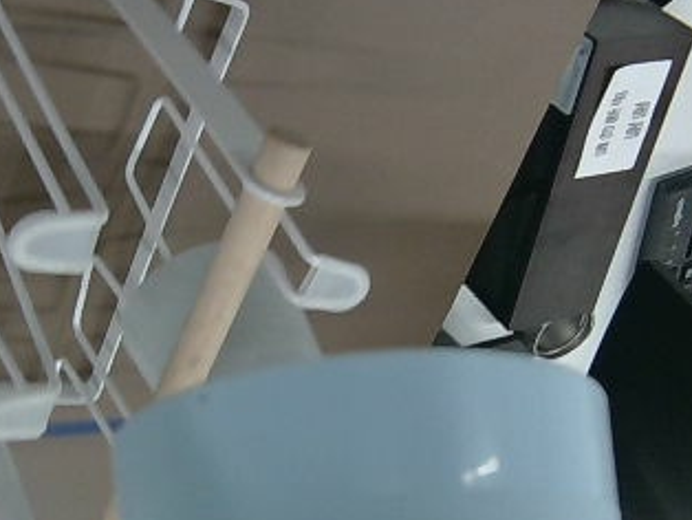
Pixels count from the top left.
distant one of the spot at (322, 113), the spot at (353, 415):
spot at (322, 113)
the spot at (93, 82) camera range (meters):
0.434
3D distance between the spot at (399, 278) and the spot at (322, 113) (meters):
0.134
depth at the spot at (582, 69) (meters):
0.626
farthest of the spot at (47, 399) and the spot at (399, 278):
spot at (399, 278)
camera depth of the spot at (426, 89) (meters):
0.525
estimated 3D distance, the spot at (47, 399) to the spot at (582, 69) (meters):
0.421
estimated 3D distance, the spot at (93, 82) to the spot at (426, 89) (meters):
0.175
